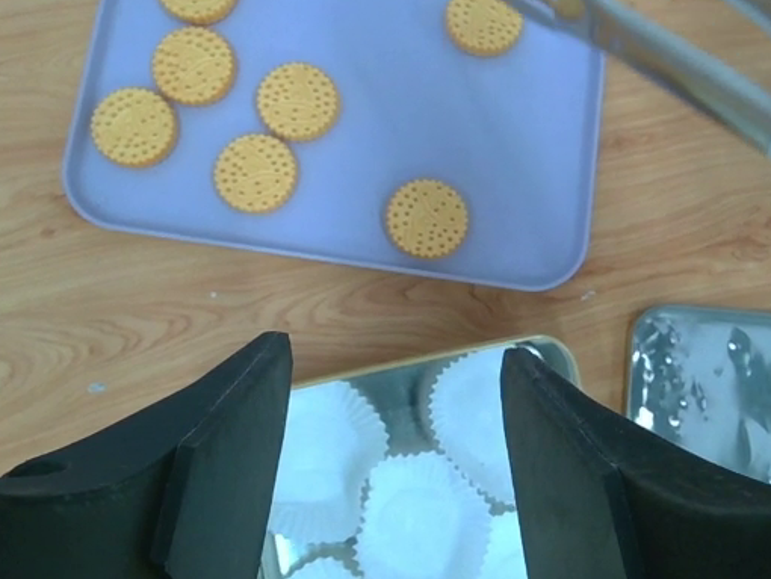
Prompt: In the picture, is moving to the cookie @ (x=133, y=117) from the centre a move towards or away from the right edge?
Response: Away from

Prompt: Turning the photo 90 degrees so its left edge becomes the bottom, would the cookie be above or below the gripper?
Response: Below

